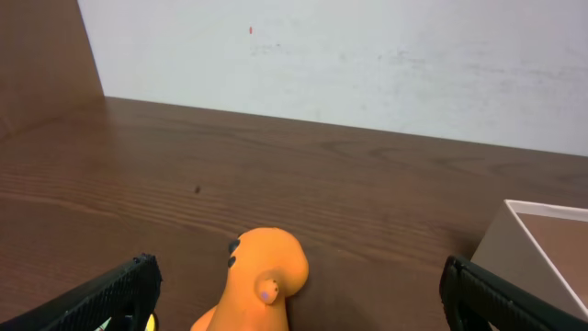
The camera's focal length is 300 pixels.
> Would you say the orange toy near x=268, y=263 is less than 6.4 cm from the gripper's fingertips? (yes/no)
No
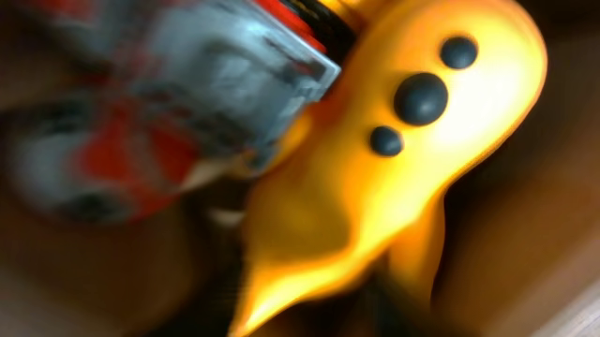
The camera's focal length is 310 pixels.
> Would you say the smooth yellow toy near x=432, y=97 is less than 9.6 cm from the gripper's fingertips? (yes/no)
Yes
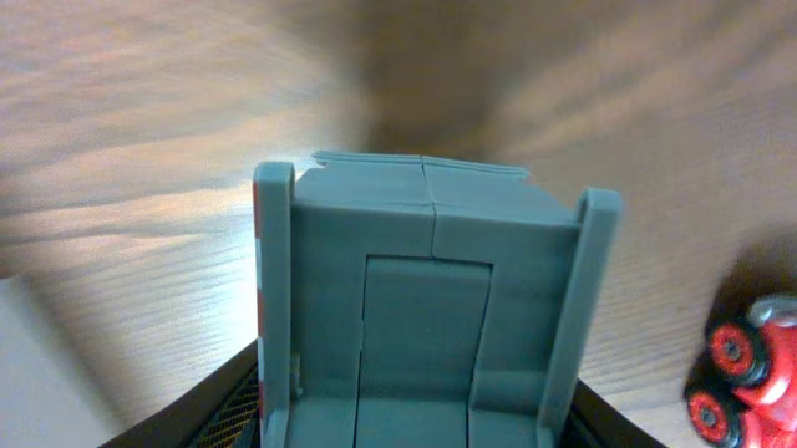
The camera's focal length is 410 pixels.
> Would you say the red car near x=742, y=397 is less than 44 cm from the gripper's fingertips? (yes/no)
Yes
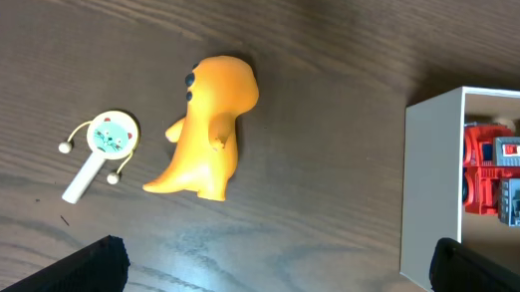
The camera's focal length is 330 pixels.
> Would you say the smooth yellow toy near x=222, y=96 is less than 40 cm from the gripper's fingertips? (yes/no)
Yes
